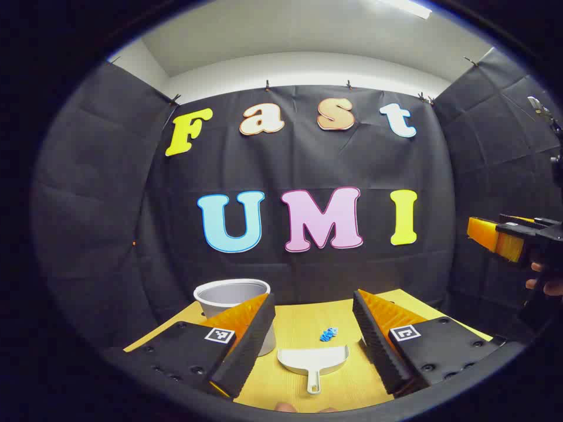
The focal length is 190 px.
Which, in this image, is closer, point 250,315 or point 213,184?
point 250,315

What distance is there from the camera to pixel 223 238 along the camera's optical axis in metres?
0.626

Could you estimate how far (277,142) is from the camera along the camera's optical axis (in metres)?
0.628

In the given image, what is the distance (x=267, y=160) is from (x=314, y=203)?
0.237 meters

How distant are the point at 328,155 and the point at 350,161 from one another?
8.3cm

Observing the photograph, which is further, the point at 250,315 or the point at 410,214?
the point at 410,214

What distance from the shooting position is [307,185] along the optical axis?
24.11 inches

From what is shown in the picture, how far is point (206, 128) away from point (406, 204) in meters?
0.862

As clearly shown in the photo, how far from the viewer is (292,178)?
0.618 m

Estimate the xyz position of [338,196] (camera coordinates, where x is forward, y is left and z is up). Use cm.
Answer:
(60.3, -19.0, 5.5)

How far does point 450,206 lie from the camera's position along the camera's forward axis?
54.0cm

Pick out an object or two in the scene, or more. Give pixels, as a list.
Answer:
- dustpan [313, 358]

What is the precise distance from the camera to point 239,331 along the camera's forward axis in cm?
7.8

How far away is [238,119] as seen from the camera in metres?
0.660

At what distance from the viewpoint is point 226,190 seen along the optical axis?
0.641 m

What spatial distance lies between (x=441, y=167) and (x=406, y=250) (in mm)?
430

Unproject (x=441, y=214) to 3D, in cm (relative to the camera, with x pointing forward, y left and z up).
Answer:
(55.1, -63.4, -1.1)
